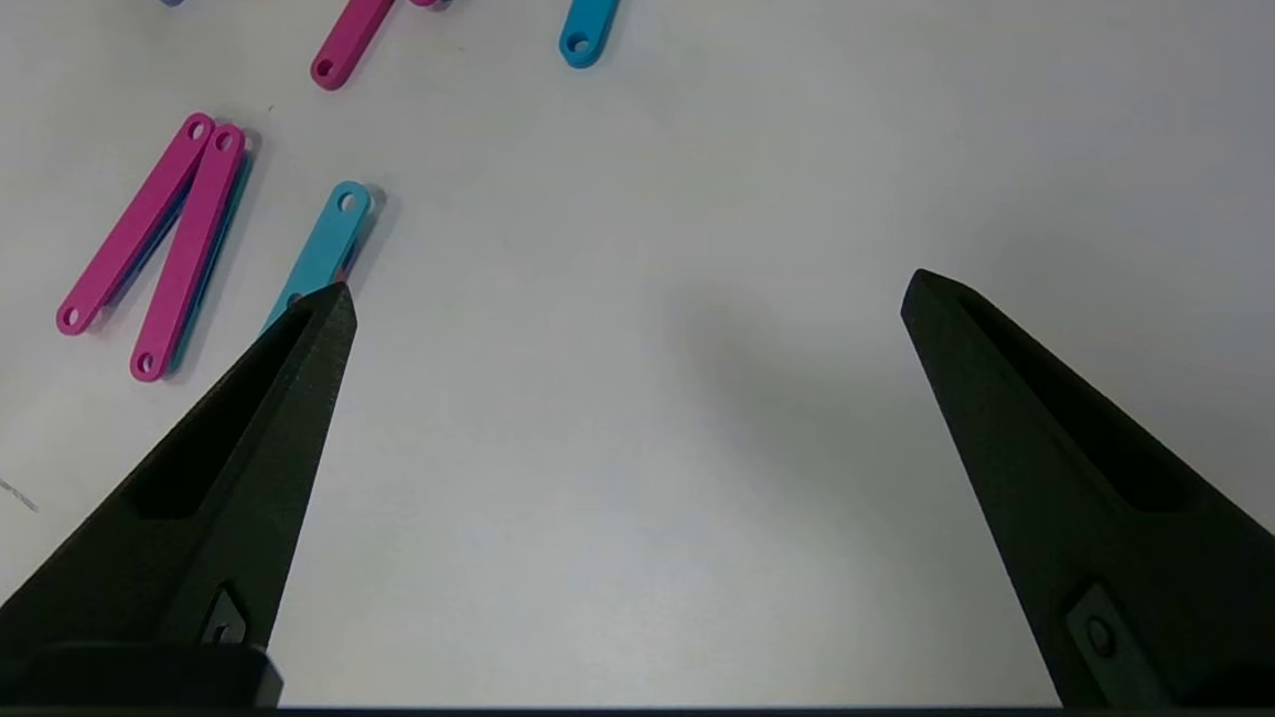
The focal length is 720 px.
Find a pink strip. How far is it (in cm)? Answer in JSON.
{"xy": [159, 191], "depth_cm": 35.3}
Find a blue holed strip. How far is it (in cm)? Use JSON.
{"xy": [327, 255], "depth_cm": 31.6}
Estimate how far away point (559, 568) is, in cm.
27.0
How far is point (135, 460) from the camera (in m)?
0.340
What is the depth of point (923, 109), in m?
0.266
